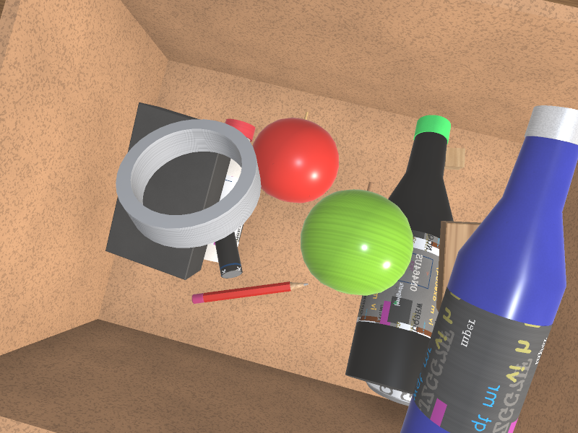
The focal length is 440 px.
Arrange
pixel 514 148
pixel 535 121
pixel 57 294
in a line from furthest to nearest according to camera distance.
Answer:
pixel 514 148, pixel 57 294, pixel 535 121

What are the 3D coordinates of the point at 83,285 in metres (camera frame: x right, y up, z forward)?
(-0.191, -0.064, 0.413)

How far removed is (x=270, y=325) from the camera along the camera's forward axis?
0.453m

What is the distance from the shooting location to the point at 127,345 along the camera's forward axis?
406mm

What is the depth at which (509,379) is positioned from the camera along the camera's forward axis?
24.5 cm

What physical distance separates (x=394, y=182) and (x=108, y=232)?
0.290m

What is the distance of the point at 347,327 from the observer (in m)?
0.449

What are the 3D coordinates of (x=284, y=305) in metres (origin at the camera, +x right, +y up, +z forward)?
(-0.005, -0.091, 0.453)

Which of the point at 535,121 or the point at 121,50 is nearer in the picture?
the point at 535,121

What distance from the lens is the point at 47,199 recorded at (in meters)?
0.326

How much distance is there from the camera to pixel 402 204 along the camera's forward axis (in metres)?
0.353

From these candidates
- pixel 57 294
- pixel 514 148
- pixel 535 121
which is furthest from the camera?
pixel 514 148

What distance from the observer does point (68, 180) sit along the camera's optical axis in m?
0.347

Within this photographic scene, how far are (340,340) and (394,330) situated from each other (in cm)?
14.1

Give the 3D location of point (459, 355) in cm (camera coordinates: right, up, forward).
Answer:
(9.7, -7.9, 25.4)

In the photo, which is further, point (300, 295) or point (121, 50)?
point (300, 295)

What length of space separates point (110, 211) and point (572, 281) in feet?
1.296

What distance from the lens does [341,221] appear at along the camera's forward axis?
0.928 ft

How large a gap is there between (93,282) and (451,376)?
1.100 ft

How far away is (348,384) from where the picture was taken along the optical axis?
1.463 ft

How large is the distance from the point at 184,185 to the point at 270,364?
0.210 metres

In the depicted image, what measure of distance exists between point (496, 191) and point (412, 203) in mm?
151

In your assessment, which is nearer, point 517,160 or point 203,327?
point 517,160
